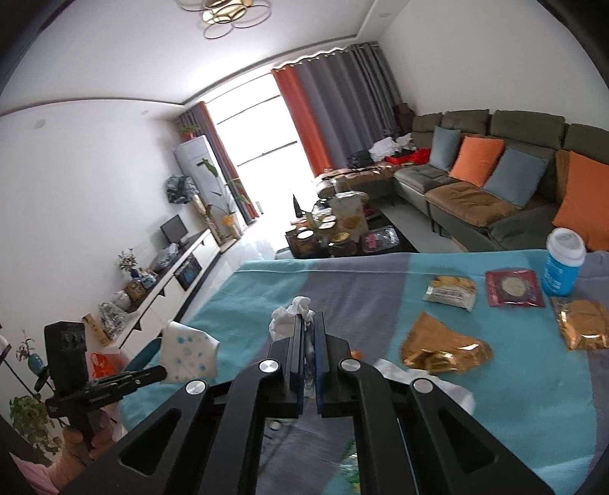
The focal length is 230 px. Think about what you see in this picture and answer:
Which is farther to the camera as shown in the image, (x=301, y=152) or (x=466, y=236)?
(x=301, y=152)

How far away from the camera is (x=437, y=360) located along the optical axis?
0.174 meters

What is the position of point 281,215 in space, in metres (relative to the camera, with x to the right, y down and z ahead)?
(-0.395, -0.765, 3.616)

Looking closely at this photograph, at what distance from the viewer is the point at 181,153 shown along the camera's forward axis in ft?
9.718

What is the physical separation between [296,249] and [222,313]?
859 mm

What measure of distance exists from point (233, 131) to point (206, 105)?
71.3 centimetres

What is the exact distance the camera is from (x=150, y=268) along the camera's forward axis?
2132mm

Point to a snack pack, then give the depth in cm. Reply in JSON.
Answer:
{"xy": [450, 291], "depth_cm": 25.5}

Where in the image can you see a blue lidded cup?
(563, 266)

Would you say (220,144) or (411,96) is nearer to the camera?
(411,96)

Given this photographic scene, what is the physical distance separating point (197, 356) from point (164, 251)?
8.507ft

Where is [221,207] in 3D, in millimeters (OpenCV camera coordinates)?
(-1299, -875, 3355)

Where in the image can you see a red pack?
(513,287)

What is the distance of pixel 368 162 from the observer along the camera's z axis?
2657 millimetres

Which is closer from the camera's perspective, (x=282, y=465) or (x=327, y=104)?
(x=282, y=465)

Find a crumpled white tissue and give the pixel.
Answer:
(289, 316)

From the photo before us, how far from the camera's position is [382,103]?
2865mm

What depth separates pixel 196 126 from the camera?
3035mm

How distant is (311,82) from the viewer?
279.4 centimetres

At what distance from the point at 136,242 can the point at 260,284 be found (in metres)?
2.397

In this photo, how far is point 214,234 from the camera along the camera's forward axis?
3.212 m
